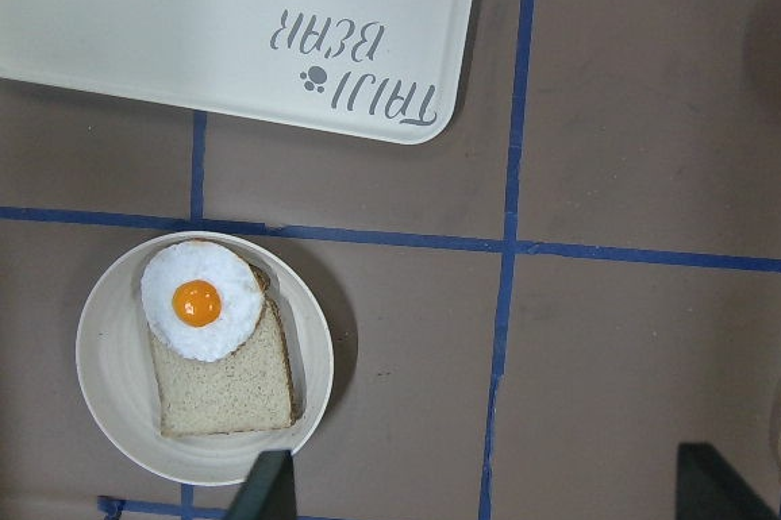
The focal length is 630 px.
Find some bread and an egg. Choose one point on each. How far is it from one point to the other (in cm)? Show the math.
Bread: pixel (241, 392), depth ≈ 49.2 cm
Egg: pixel (203, 300), depth ≈ 47.1 cm
Gap in the image plane ≈ 7.7 cm
Depth gap = 49.2 - 47.1 = 2.1 cm
Distance = √(gap in the image plane² + depth gap²) = √(7.7² + 2.1²) = 8.0 cm
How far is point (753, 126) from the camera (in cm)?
46.9
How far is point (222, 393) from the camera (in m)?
0.491
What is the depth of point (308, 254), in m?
0.497
